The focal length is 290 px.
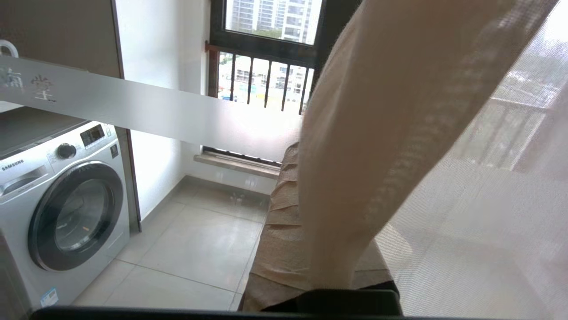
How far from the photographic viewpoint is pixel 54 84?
424mm

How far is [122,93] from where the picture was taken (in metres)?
0.406

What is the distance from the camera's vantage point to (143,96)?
401mm

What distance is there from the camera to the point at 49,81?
16.74 inches

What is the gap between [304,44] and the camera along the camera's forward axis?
6.132 ft

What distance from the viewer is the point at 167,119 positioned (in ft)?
1.326

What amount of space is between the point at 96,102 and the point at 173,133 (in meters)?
0.124

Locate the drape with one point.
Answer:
[354,133]

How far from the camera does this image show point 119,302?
1407 mm

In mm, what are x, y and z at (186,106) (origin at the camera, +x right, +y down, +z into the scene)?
(-139, -80, 400)

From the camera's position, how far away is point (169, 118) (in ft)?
1.324

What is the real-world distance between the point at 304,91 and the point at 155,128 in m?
1.635

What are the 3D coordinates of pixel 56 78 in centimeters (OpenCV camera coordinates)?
(-34.0, -12.8, 42.3)

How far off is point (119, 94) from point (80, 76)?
2.66 inches
